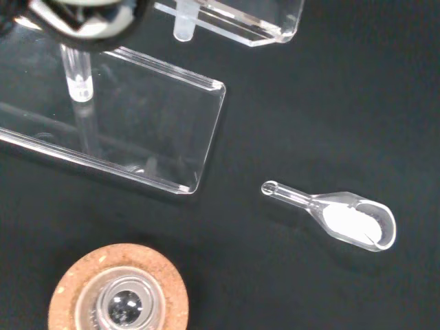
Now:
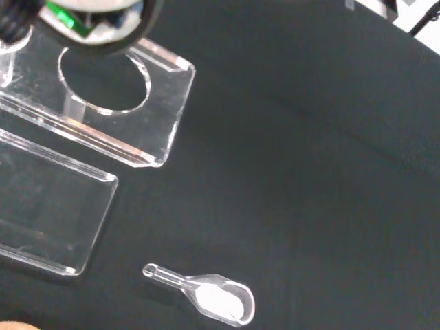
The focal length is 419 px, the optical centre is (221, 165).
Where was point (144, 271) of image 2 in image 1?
[263, 189]
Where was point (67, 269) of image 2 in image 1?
[180, 187]
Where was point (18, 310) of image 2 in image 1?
[136, 231]
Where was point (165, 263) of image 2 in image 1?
[285, 180]
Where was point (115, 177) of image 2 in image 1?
[222, 84]
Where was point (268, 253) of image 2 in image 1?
[410, 167]
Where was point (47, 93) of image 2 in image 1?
out of view
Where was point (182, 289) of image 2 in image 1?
[307, 209]
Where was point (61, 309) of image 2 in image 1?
[178, 229]
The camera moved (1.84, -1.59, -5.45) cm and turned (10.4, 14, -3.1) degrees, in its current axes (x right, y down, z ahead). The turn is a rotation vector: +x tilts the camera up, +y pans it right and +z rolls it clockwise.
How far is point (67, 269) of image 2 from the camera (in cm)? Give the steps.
Match in image 1: (180, 187)
Lens distortion: small
Without the rotation = (180, 187) rotated by (-10.4, -14, 3.1) degrees = (66, 263)
Disparity in y = 263 − 269 = -6 px, too small to triangulate
Depth by eye ≈ 33.5 cm
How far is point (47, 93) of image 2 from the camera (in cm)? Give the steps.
Match in image 1: out of view, so can't triangulate
Depth by eye ≈ 19.5 cm
